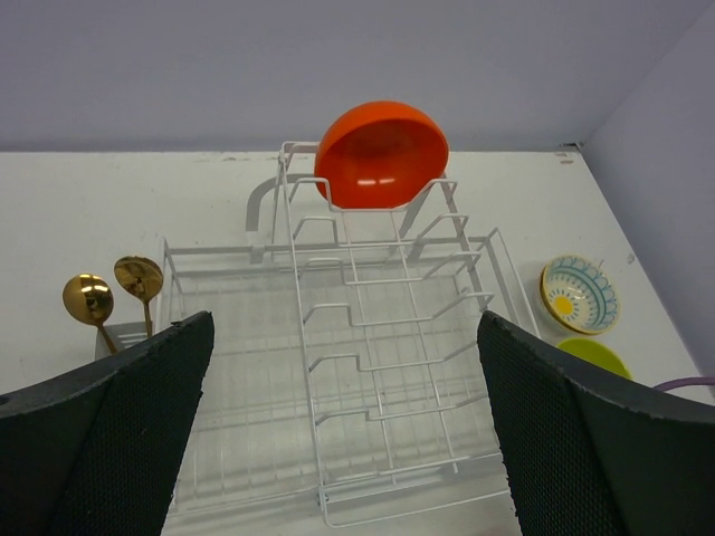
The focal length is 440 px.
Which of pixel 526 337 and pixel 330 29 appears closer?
pixel 526 337

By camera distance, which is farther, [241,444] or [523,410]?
[241,444]

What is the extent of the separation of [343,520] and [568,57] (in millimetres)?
743

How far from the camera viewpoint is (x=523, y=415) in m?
0.107

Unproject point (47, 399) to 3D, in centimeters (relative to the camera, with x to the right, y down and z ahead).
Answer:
(-5.9, 2.4, 7.9)

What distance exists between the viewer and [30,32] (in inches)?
19.10

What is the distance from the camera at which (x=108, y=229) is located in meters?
0.586

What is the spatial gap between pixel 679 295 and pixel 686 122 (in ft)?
0.957

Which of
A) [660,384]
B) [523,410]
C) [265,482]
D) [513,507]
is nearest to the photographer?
[523,410]

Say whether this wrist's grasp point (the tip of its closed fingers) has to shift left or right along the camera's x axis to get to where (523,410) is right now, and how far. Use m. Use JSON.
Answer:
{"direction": "right", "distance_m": 0.047}

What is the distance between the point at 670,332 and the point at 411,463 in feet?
1.635

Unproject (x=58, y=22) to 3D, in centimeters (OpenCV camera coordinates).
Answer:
(-34.2, -27.8, 48.2)

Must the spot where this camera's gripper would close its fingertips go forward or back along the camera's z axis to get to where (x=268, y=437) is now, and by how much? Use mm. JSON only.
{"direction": "forward", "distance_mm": 355}

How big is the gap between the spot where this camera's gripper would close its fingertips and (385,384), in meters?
0.433

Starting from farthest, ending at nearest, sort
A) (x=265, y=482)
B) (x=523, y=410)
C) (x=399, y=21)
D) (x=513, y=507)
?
(x=399, y=21) → (x=513, y=507) → (x=265, y=482) → (x=523, y=410)

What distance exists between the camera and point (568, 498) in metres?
0.084

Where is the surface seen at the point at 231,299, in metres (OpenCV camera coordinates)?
(-0.176, 0.037, 0.574)

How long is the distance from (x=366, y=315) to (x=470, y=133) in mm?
419

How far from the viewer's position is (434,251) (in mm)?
680

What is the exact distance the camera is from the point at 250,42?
552 mm

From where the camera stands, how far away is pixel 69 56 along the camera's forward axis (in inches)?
20.31

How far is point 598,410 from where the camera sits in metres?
0.073

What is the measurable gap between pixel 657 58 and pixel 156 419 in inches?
36.66

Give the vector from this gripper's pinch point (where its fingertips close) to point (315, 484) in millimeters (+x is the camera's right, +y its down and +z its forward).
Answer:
(-48, 216, 341)

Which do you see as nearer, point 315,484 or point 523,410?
point 523,410

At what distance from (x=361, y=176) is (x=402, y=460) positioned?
0.342m

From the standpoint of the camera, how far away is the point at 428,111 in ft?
2.388
